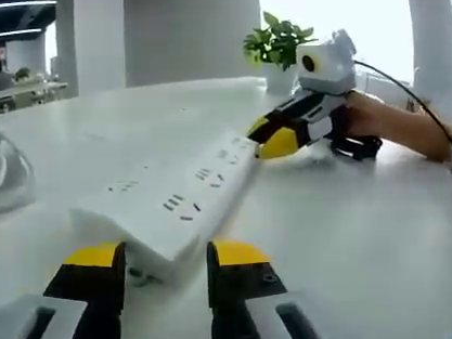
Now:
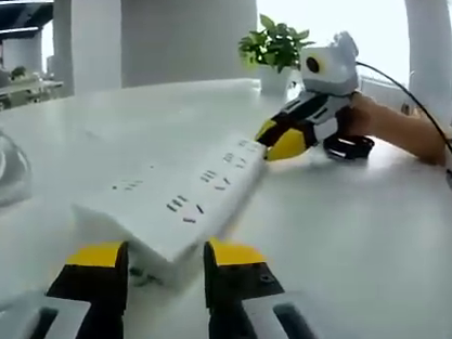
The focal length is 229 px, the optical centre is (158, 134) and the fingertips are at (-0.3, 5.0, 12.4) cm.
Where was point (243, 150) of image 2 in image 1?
[236, 147]
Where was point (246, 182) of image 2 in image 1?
[240, 179]
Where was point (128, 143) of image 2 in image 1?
[132, 145]
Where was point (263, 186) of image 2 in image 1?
[257, 184]
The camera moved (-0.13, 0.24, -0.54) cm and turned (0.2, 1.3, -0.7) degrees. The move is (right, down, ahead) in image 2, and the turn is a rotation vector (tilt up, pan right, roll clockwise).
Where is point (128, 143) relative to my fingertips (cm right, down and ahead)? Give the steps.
Same point in image 1: (132, 145)
Lens distortion: small
With the camera's turn undone = (132, 145) rotated by (-0.2, -1.3, 0.7) degrees = (127, 145)
Disparity in y = 145 - 143 = 2 px, too small to triangulate
Depth by eye ~ 33.3 cm
Right of the camera = (x - centre x) * depth / focal length = (128 - 158) * 33.3 / 229 = -4.4 cm
Down from the camera = (y - centre y) * depth / focal length = (143 - 134) * 33.3 / 229 = 1.3 cm
From the fingertips = (right, down, depth) - fingertips = (-4.4, 1.3, 33.3) - (-0.3, 5.0, 12.4) = (-4.1, -3.7, 20.9) cm
Would the fingertips close on that exact spot? no
